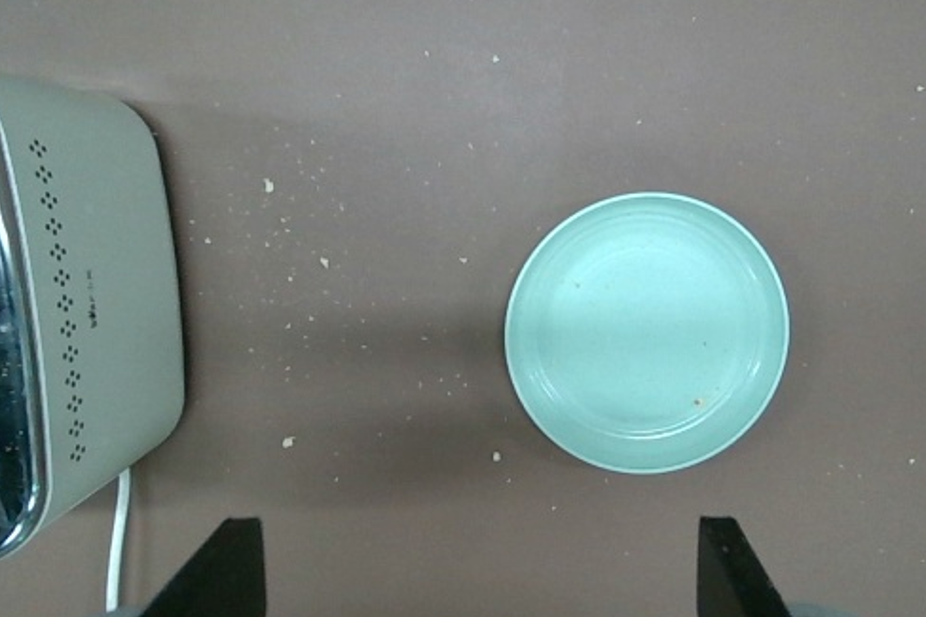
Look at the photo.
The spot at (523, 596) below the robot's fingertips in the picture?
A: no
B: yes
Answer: B: yes
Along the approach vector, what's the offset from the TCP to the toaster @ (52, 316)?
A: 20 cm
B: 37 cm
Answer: A: 20 cm
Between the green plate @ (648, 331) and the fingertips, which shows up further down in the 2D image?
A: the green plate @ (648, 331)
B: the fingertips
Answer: B: the fingertips
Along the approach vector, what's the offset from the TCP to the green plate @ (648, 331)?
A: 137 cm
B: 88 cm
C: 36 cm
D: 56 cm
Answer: C: 36 cm
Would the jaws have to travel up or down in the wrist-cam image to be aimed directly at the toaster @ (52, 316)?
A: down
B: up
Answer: B: up
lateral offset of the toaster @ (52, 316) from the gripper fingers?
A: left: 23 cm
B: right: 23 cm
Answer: A: left: 23 cm
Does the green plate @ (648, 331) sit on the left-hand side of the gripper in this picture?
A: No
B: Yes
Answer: A: No
